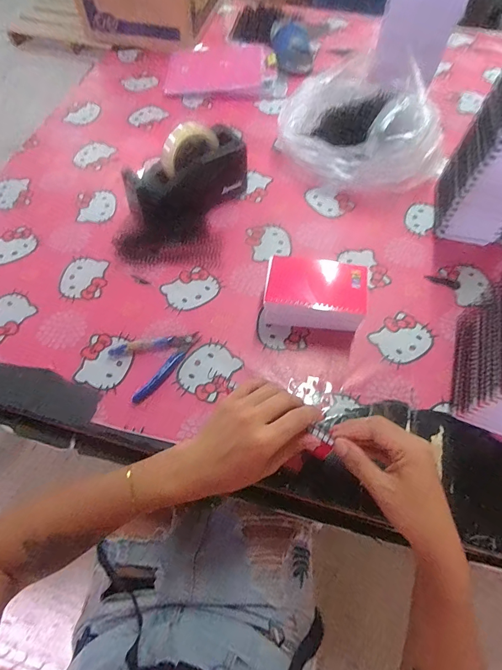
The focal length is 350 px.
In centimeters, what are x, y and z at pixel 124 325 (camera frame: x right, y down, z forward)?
(-18.5, -1.3, 52.0)

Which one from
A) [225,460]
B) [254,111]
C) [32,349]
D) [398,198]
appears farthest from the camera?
[254,111]

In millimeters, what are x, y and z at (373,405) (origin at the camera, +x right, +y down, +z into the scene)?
(160, 92, 465)

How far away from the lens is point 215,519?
0.566m

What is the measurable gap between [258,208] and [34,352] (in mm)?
430

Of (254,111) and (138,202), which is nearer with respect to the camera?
(138,202)

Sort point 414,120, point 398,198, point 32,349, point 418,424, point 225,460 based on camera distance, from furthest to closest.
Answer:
point 398,198 → point 414,120 → point 32,349 → point 418,424 → point 225,460

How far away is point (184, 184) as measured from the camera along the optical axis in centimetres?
57.4

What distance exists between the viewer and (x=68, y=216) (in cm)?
63.2

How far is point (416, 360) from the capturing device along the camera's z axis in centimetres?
49.4

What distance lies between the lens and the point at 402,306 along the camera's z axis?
1.760 feet

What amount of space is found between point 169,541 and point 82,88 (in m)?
0.987

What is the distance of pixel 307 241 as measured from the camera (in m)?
0.600

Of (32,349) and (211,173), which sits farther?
(211,173)

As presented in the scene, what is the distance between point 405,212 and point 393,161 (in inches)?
3.51

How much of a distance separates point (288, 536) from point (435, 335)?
369 mm

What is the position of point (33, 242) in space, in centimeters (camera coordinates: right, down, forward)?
(-37.2, -15.9, 60.6)

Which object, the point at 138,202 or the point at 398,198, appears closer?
the point at 138,202

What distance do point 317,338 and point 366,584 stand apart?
3.311 ft

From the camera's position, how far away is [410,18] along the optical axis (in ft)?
2.163

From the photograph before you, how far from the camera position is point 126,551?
52.4cm

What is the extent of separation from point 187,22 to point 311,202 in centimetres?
62.5

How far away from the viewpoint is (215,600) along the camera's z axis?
477mm
